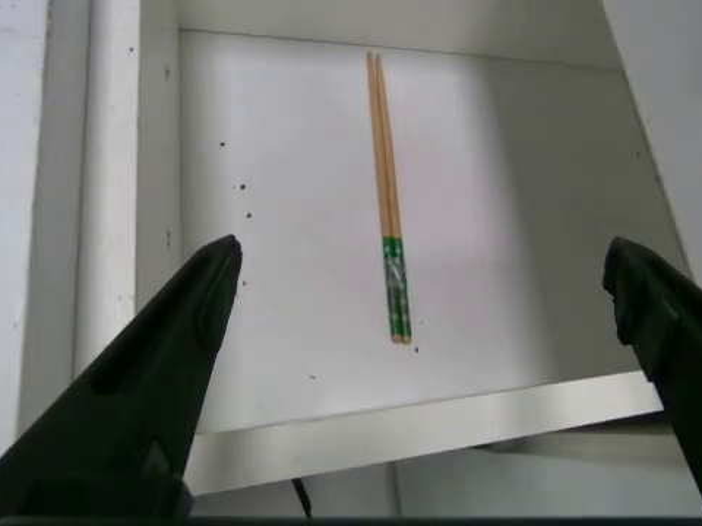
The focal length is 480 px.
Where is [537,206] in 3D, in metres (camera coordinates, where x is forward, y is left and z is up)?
(0.370, -0.149, 0.045)

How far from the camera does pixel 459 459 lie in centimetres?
37.5

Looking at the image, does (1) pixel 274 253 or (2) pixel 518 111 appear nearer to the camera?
(1) pixel 274 253

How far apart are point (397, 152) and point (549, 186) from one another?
0.130 meters

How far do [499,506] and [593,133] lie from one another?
315 millimetres

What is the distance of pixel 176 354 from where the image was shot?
0.287 ft

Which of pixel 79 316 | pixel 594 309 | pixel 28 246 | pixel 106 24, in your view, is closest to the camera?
pixel 28 246

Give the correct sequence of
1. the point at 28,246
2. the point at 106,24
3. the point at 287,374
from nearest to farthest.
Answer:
the point at 28,246
the point at 106,24
the point at 287,374

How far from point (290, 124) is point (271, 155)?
0.030 meters

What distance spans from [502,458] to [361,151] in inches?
9.53

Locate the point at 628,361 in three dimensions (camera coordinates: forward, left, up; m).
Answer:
(0.344, -0.211, -0.075)

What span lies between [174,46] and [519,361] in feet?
1.058

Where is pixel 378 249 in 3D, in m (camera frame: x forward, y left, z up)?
(0.337, -0.019, 0.010)

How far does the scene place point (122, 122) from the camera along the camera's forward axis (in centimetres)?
18.4

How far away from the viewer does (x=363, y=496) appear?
0.570 metres

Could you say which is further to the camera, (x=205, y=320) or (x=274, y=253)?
(x=274, y=253)

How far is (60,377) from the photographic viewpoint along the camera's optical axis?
5.57 inches

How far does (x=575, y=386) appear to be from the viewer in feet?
0.610

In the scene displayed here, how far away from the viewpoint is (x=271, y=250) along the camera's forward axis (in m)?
0.323

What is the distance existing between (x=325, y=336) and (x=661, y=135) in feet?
0.713

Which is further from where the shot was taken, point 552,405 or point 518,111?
point 518,111

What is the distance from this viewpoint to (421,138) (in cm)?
37.1

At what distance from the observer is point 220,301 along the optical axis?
107 mm
